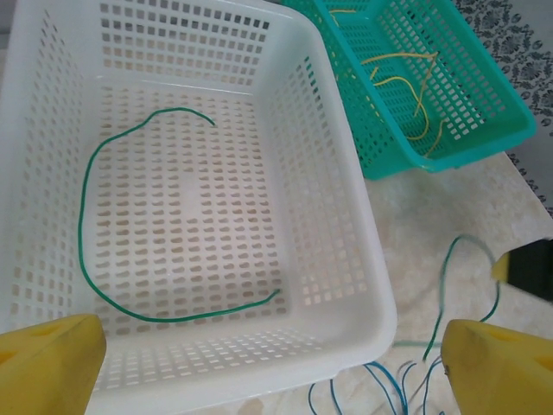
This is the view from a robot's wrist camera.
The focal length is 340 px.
Measured from the camera, the white basket at (350, 173) is 29.6 cm away.
For the spot at (377, 299) versus the spot at (315, 403), closer to the camera is the spot at (377, 299).
The Euclidean distance from the white basket at (350, 173) to the spot at (133, 281) measures 21.1 cm.
Depth-wise, of the spot at (133, 281) and the spot at (257, 274), the nearer is the spot at (133, 281).
The z-distance from the camera to the spot at (386, 316) is 25.4 cm.
In the real scene, the spot at (377, 299) and the spot at (386, 316) are separated by 1.3 cm, point to point.
In the real scene, the spot at (315, 403) and the spot at (257, 274) are separated by 13.1 cm, point to point.
The spot at (174, 317) lies at a distance from the spot at (530, 306) of about 47.3 cm.
